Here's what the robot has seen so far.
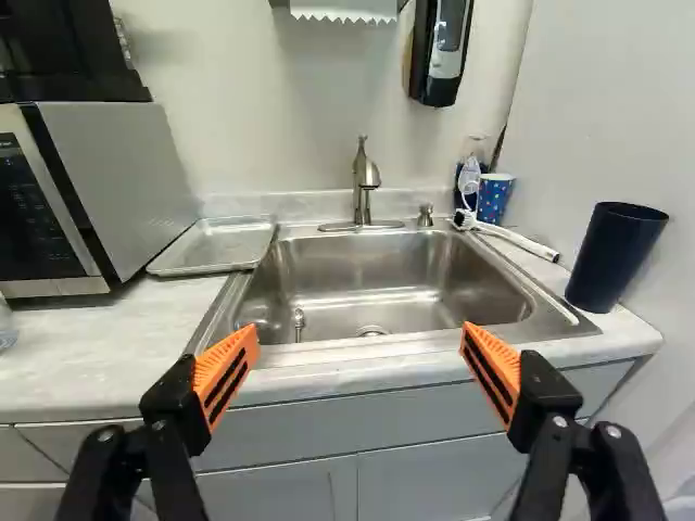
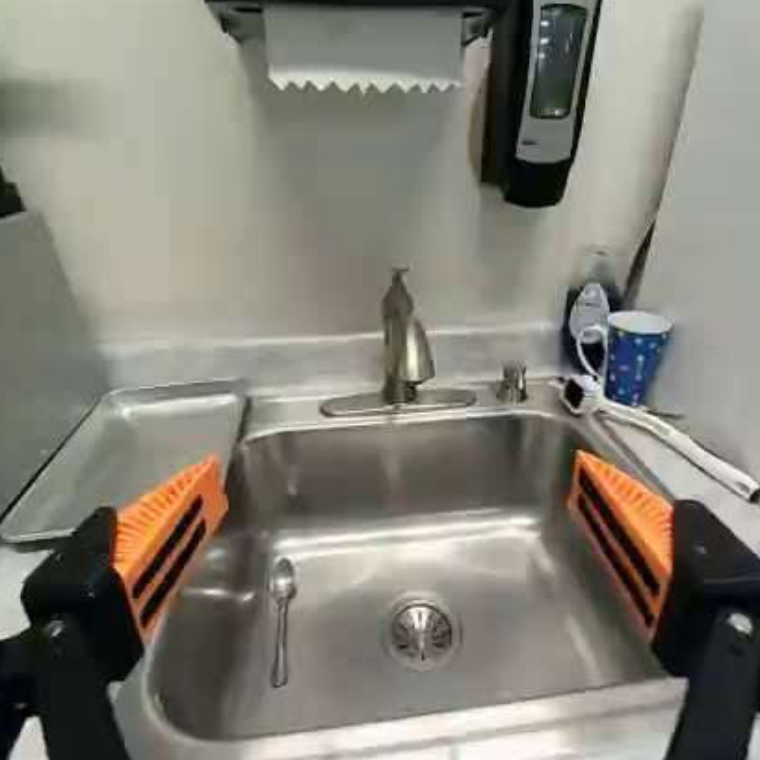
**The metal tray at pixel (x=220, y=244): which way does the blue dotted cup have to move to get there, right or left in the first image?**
left

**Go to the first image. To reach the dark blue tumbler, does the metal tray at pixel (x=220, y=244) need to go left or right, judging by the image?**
right

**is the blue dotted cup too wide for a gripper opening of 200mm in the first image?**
no

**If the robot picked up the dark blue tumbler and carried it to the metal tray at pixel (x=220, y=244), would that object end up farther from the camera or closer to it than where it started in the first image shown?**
farther

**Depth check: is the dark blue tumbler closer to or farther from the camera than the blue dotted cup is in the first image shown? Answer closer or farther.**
closer

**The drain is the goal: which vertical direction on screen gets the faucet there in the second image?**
down

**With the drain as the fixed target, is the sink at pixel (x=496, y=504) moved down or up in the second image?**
down

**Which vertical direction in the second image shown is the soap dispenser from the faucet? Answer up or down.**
up

